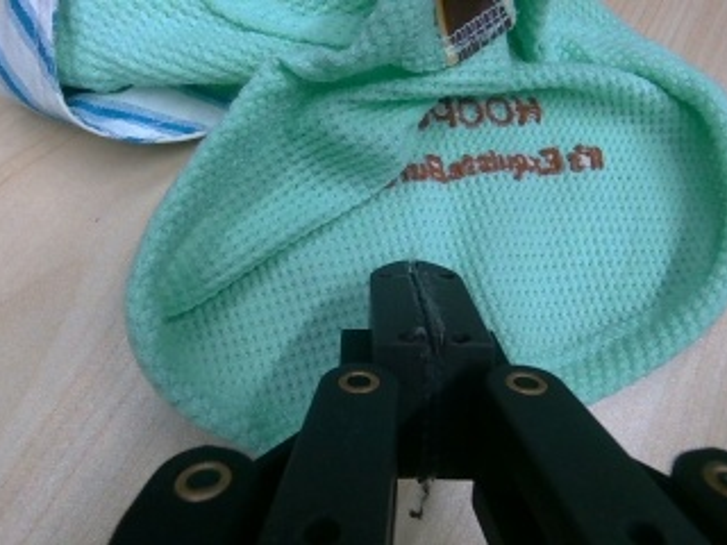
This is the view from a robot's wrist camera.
Tell me the distance from the viewpoint to the lettering at (505, 153). Measure in cm. Answer in a sentence.
That's 11.5 cm.
Tell me the distance from the viewpoint to the point at (346, 26). Measure in cm. Answer in a sentence.
That's 11.2 cm.
Tell me the distance from the viewpoint to the point at (282, 141). Measure in cm. Answer in a sentence.
That's 9.8 cm.
Tell me the distance from the viewpoint to the point at (251, 66). Measure in cm. Answer in a sentence.
That's 9.9 cm.
Tell me the distance from the viewpoint to the point at (326, 171). Measure in cm. Answer in a sentence.
That's 10.0 cm.
Tell me the distance from the viewpoint to the point at (405, 155). Measure in cm. Answer in a sentence.
That's 10.4 cm.
